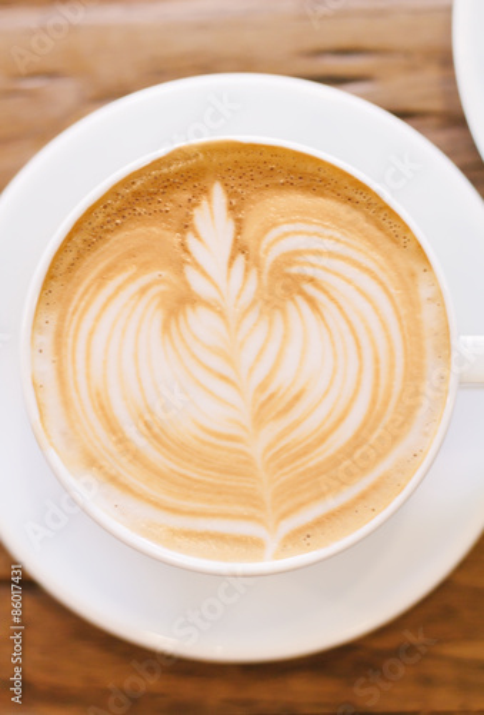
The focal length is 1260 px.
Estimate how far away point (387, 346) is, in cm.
27.9
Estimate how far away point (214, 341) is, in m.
0.279
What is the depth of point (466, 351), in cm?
26.8
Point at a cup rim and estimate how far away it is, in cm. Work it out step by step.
Pixel: (119, 525)
Opposite edges: (127, 165), (311, 564)
Span in pixels = √((311 − 127)² + (564 − 165)²) = 439 px
True span ≈ 9.4 cm
Distance = focal length × true span ÷ span in pixels = 1260 × 9.4 ÷ 439 = 27.0 cm
